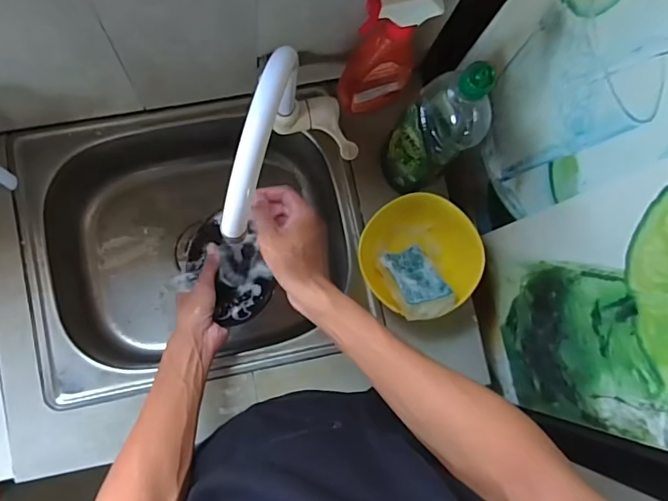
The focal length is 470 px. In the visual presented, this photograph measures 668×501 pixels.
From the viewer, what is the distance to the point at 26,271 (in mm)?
613

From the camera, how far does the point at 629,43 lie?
1.429 feet

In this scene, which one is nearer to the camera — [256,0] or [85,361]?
[256,0]

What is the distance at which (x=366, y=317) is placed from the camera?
45.1 cm

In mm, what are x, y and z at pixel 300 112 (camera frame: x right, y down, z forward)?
(-45, -171, 603)

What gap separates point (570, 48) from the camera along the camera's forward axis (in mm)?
500

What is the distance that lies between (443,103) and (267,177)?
37.0 cm

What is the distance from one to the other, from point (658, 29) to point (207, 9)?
15.85 inches

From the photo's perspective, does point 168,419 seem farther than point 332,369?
No

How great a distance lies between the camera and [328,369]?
2.080 feet

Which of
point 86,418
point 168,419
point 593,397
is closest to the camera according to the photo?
point 168,419

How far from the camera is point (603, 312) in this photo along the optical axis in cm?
51.0

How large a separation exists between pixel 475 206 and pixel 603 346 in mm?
285

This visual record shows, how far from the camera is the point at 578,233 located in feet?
1.727

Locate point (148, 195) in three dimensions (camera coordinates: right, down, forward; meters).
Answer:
(-0.319, -0.092, 0.786)

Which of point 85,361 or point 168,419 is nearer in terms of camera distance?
point 168,419

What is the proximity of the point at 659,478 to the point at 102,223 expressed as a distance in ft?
2.647

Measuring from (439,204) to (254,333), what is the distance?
39.6 centimetres

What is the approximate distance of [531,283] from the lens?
0.623m

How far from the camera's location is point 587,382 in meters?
0.550

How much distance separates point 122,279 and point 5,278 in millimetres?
185

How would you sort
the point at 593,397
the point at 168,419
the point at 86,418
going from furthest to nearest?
the point at 86,418 > the point at 593,397 > the point at 168,419

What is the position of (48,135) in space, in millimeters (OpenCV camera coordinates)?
(-405, -162, 641)
